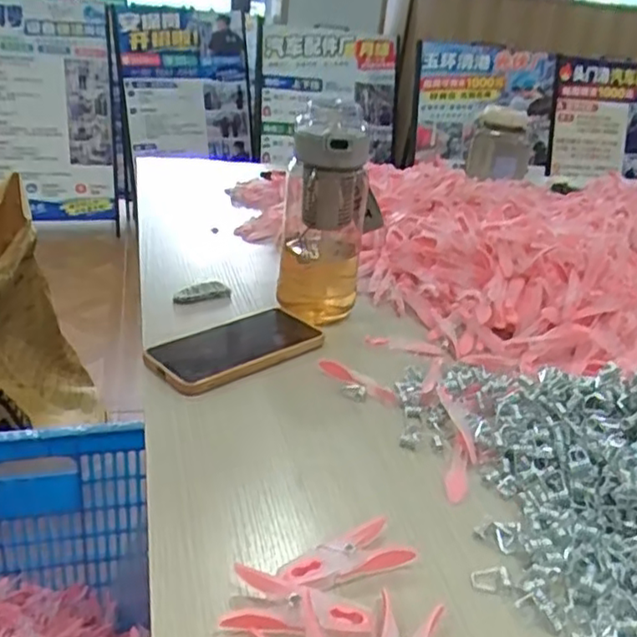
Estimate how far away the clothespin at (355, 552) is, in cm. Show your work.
Edges: (277, 575), (416, 552)
Actual span across the line of sight: about 8.1 cm
Apparent span = sqrt((416 - 277)^2 + (575 - 552)^2) = 141 px
Focal length: about 660 px
Distance = focal length * actual span / apparent span = 660 * 8.1 / 141 = 37.9 cm
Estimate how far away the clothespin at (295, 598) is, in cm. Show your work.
Edges: (236, 575), (374, 615)
Actual span across the line of sight: about 7.5 cm
Apparent span = sqrt((374 - 236)^2 + (615 - 575)^2) = 144 px
Distance = focal length * actual span / apparent span = 660 * 7.5 / 144 = 34.4 cm
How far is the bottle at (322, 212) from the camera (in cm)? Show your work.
Edges: (337, 97), (315, 327)
Actual span across the line of sight: about 22.5 cm
Apparent span = sqrt((337 - 315)^2 + (327 - 97)^2) = 231 px
Distance = focal length * actual span / apparent span = 660 * 22.5 / 231 = 64.3 cm
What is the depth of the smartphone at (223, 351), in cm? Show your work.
Edges: (160, 376), (312, 327)
Actual span across the line of sight: about 14.4 cm
Apparent span = sqrt((312 - 160)^2 + (376 - 327)^2) = 160 px
Distance = focal length * actual span / apparent span = 660 * 14.4 / 160 = 59.4 cm
